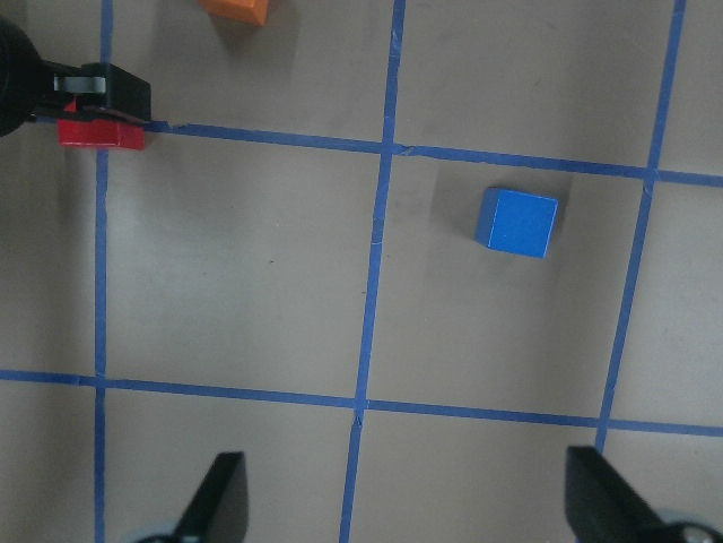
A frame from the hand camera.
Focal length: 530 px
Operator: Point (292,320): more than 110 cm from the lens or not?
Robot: no
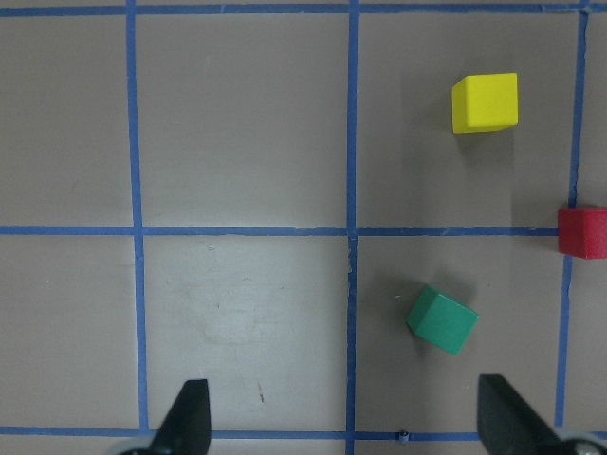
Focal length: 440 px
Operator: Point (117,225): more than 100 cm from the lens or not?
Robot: no
